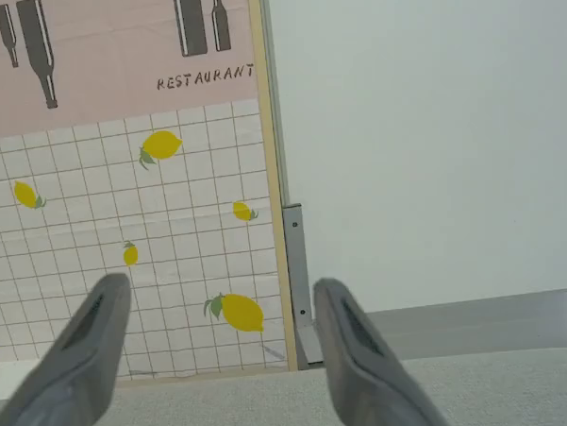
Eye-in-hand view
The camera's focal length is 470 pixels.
Q: Find the depth of the spot at [465, 224]. (Unit: mm)
A: 1112 mm.
Q: Estimate how far from the lens the spot at [8, 359] is. (Unit: mm)
A: 932 mm.
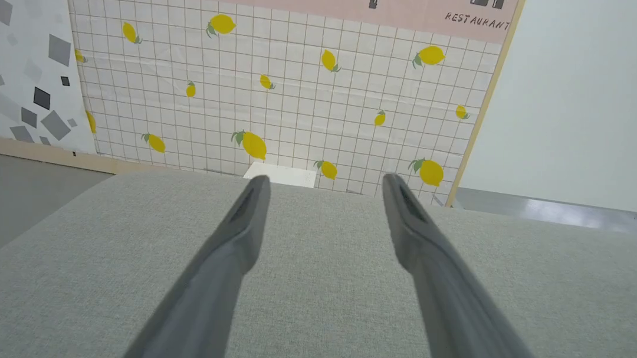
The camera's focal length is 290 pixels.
Q: Find the depth of the spot at [487, 174]. (Unit: mm)
A: 1146 mm.
Q: Estimate how far from the lens the spot at [277, 217] is. (Unit: mm)
A: 388 mm.
